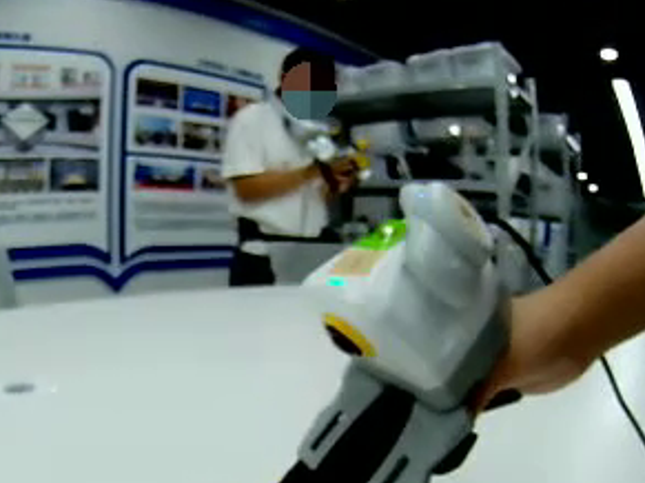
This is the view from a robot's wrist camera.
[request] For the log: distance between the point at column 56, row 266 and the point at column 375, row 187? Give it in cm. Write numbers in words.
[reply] one hundred eighty-two centimetres
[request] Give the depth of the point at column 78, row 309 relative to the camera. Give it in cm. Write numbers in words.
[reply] ninety-four centimetres
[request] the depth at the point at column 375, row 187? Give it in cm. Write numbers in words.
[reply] two hundred seventy-nine centimetres
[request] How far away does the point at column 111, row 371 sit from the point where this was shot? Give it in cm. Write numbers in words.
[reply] fifty-three centimetres
